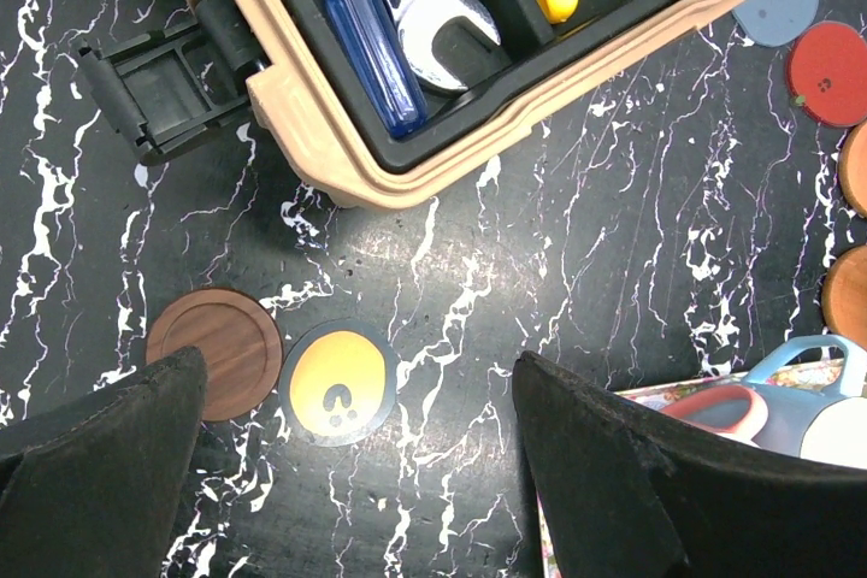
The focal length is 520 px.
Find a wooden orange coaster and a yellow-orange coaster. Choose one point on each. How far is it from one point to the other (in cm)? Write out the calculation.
Wooden orange coaster: pixel (859, 163), depth ≈ 42.2 cm
Yellow-orange coaster: pixel (338, 376), depth ≈ 36.7 cm
Difference in the image plane ≈ 45.4 cm
Depth difference = 42.2 - 36.7 = 5.5 cm
Total distance = √(difference in the image plane² + depth difference²) = √(45.4² + 5.5²) = 45.7 cm
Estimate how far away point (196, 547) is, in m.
0.356
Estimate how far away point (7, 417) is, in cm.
33.5
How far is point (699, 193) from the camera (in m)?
0.408
